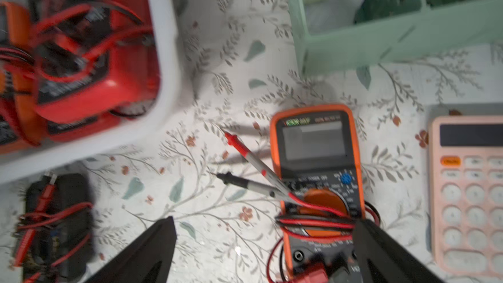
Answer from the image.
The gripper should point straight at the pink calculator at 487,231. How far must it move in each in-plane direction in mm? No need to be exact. Right by 215 mm, then down by 87 mm
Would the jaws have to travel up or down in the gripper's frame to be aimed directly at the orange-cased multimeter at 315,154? Down
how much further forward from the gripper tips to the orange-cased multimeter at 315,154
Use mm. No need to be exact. 94 mm
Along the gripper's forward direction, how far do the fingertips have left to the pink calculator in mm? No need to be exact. 63 mm
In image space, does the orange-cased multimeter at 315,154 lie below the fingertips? No
